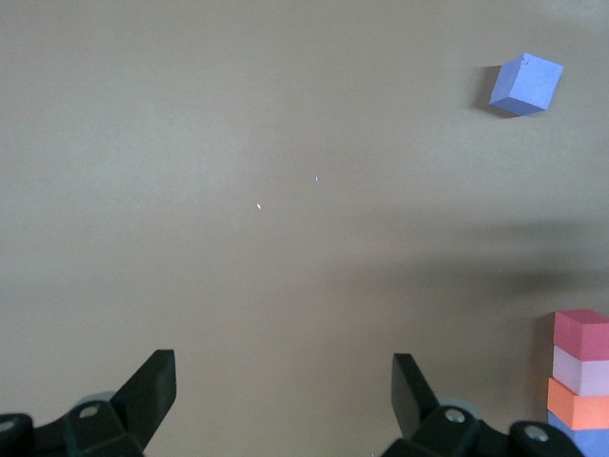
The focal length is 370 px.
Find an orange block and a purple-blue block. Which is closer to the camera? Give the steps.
Orange block: pixel (582, 413), depth ≈ 57.4 cm
Purple-blue block: pixel (527, 80), depth ≈ 51.2 cm
Depths: 51.2 < 57.4
Closer to the camera: purple-blue block
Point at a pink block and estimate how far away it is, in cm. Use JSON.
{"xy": [580, 328], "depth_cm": 56.0}
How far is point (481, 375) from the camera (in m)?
0.636
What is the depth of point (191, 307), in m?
0.604
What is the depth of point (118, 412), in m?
0.115
